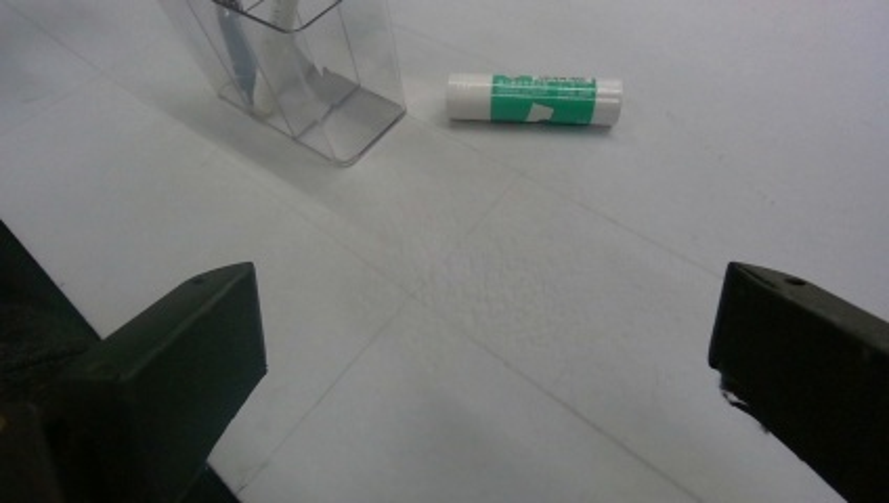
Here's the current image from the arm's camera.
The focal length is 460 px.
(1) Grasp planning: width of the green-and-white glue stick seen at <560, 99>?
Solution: Approximately 2.4 cm
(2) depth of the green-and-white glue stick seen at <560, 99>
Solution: Approximately 25.0 cm
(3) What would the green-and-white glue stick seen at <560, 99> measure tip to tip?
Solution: Approximately 9.5 cm
